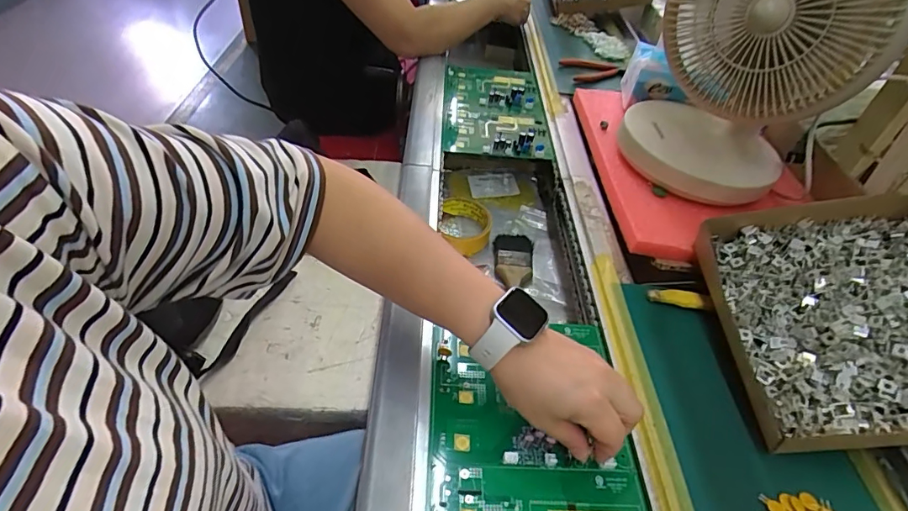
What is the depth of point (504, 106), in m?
0.751
